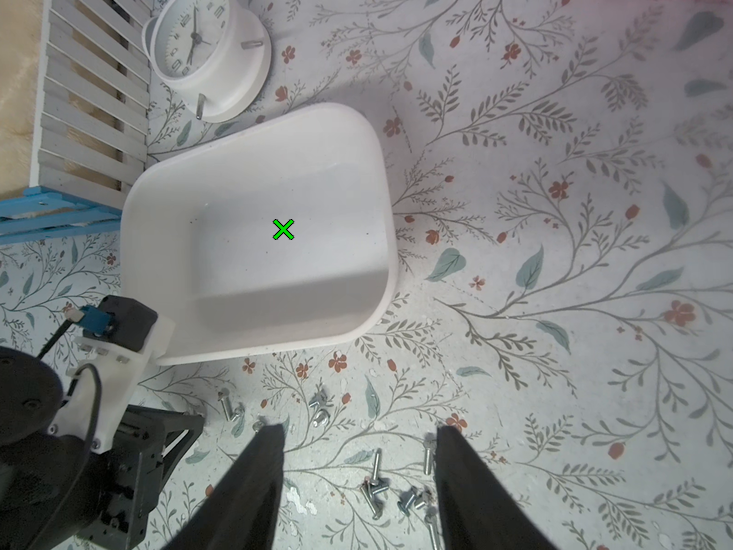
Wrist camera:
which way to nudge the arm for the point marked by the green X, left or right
left
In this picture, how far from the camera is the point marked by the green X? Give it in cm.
30.0
